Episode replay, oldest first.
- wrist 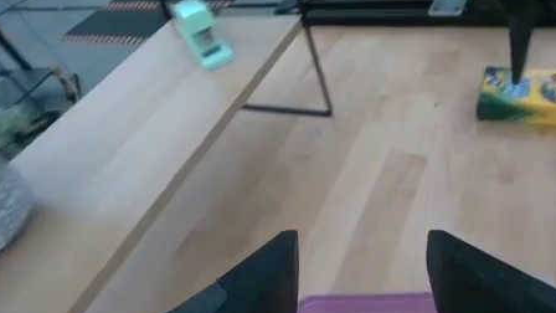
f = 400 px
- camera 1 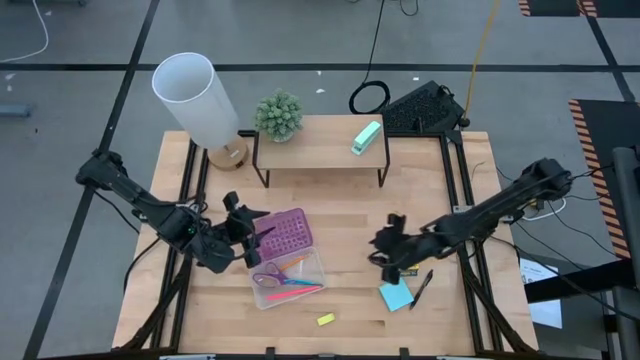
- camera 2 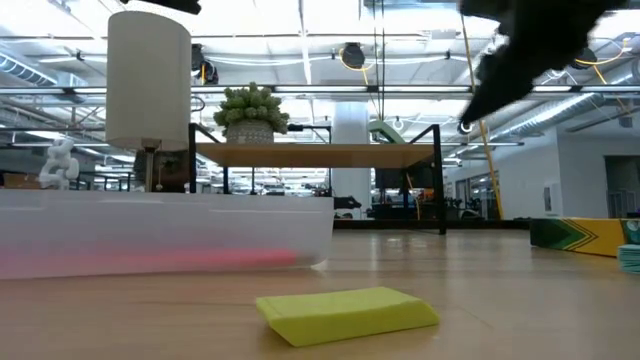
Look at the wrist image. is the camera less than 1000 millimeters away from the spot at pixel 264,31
Yep

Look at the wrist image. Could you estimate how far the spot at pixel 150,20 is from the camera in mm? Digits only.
3068

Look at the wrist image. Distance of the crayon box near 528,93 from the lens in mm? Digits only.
430

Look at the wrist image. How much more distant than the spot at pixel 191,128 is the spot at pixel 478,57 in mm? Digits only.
186

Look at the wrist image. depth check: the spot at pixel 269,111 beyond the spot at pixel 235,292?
Yep

